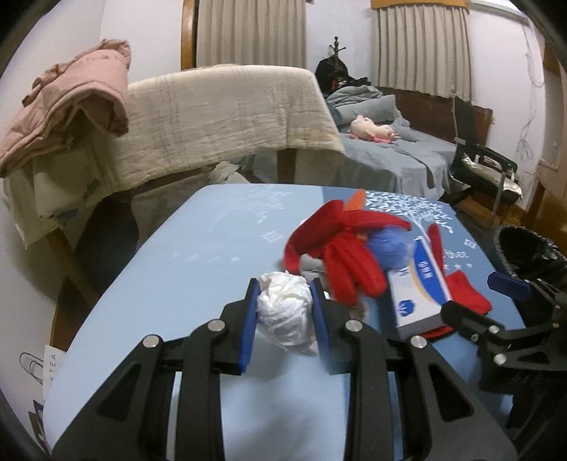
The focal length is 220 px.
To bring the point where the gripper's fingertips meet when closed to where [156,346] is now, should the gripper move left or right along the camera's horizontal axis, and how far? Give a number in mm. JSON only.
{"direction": "left", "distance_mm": 46}

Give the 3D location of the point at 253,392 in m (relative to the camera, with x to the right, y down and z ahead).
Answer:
(-0.025, 0.125, 0.136)

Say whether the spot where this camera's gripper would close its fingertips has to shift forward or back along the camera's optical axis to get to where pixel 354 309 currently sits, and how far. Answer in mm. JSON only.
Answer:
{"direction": "forward", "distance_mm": 34}

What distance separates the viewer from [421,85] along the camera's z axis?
6.241ft

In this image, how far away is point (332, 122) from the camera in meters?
0.602

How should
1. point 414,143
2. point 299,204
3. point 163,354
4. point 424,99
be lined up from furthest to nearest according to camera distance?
point 424,99 → point 414,143 → point 299,204 → point 163,354

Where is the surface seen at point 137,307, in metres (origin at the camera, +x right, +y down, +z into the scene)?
(-0.170, 0.085, 0.197)

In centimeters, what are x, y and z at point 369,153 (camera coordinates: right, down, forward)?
(39.4, -37.2, 92.0)

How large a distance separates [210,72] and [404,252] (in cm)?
58.0

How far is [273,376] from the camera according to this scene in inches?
5.86

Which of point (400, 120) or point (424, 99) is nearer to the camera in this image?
point (400, 120)

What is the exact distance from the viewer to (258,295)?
0.365 feet

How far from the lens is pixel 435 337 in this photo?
0.533ft

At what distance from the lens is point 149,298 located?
0.210 meters

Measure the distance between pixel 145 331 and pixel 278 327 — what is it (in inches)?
6.49

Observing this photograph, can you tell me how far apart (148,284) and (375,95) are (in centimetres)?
188.9

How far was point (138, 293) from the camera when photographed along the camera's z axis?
21.4cm

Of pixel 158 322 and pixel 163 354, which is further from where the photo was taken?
pixel 158 322

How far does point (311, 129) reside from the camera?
613 mm

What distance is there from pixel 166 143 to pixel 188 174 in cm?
169.9

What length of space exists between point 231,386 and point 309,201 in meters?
0.325

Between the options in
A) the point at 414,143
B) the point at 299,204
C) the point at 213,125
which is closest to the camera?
the point at 299,204

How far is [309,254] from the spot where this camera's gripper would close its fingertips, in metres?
0.106

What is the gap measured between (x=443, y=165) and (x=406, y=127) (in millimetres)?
646

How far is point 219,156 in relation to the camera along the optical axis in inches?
21.61

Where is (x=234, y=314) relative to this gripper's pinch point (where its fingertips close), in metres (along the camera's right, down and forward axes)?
(-0.021, 0.000, -0.044)
